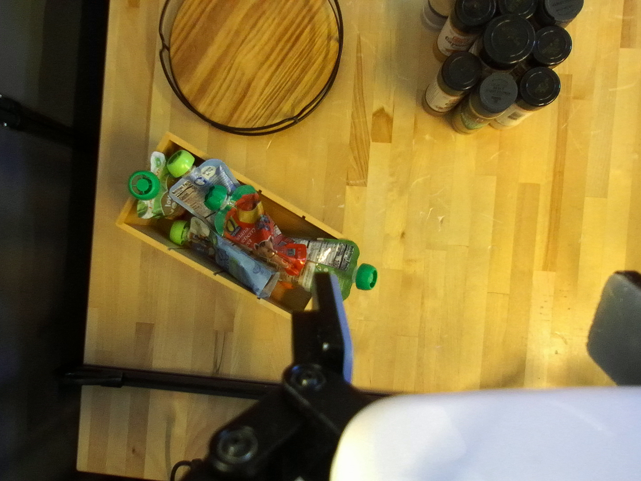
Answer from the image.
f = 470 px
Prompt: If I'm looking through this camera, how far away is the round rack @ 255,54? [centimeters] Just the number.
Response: 62.7

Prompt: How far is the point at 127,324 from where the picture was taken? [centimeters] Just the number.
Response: 65.0

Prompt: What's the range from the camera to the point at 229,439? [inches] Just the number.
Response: 3.6

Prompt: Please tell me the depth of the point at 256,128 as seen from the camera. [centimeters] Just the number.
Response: 62.7

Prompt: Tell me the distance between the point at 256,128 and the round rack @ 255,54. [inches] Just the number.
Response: 3.9

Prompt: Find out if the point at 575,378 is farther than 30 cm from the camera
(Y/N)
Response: Y

